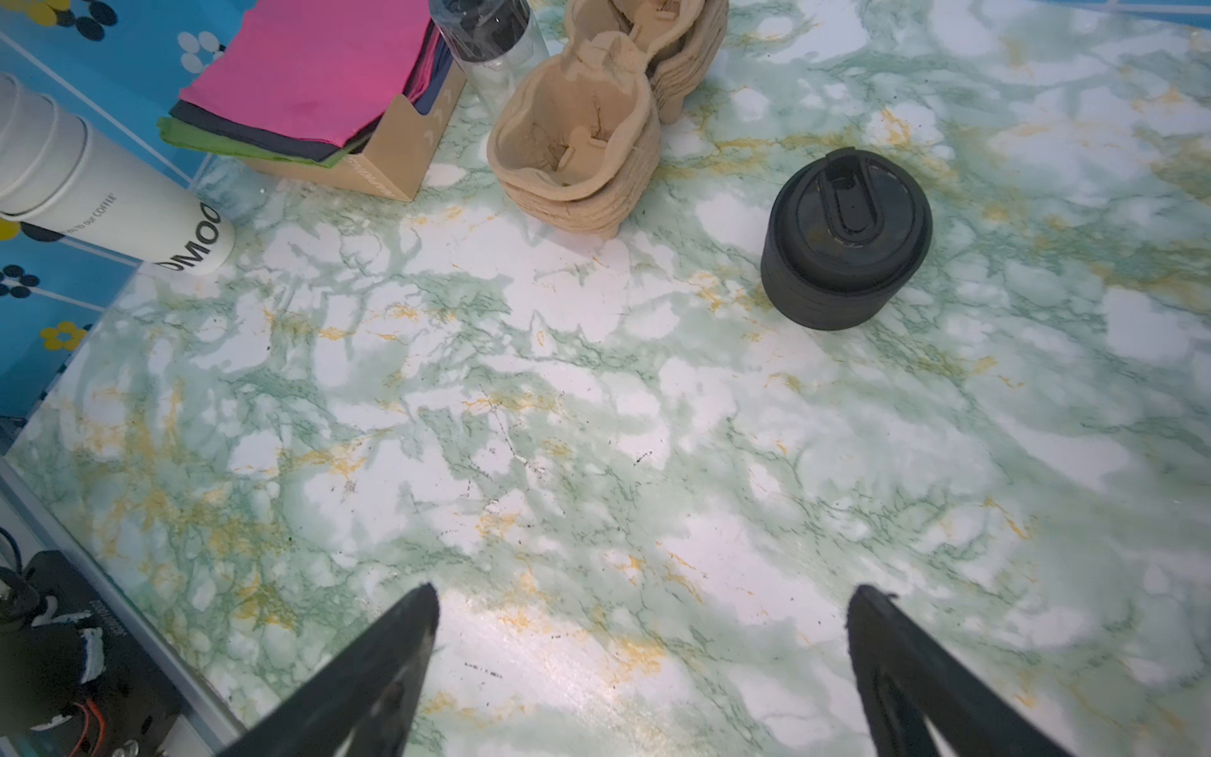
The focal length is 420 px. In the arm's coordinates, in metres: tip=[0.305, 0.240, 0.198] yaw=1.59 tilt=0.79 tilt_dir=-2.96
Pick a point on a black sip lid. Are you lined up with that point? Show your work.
Black sip lid: pixel (851, 219)
Where the gripper would land, going straight down: (682, 544)
Gap right in the picture ≈ 0.103 m
Gap up in the picture ≈ 0.164 m
Picture right, in the arm's axes = (cos(yaw), sin(yaw)) = (cos(1.59), sin(1.59)) = (-0.019, 1.000)
Picture up, in the arm's axes = (-sin(yaw), cos(yaw)) = (-1.000, -0.019)
Move = gap right × picture right + gap up × picture up = 0.103 × (-0.019, 1.000) + 0.164 × (-1.000, -0.019) = (-0.166, 0.100) m
New position = tip + move = (0.305, 0.240) + (-0.166, 0.100) = (0.139, 0.340) m
Length of the move = √((-0.166)² + 0.100²) = 0.194 m
Lined up (within 0.02 m)? 0.194 ≥ 0.02, so no
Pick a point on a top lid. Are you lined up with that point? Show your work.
Top lid: pixel (481, 27)
Where the gripper would land, going straight down: (682, 544)
Gap right in the picture ≈ -0.111 m
Gap up in the picture ≈ 0.296 m
Picture right, in the arm's axes = (cos(yaw), sin(yaw)) = (cos(1.59), sin(1.59)) = (-0.019, 1.000)
Picture up, in the arm's axes = (-sin(yaw), cos(yaw)) = (-1.000, -0.019)
Move = gap right × picture right + gap up × picture up = -0.111 × (-0.019, 1.000) + 0.296 × (-1.000, -0.019) = (-0.294, -0.117) m
New position = tip + move = (0.305, 0.240) + (-0.294, -0.117) = (0.011, 0.123) m
Length of the move = √((-0.294)² + (-0.117)²) = 0.316 m
Lined up (within 0.02 m)? 0.316 ≥ 0.02, so no
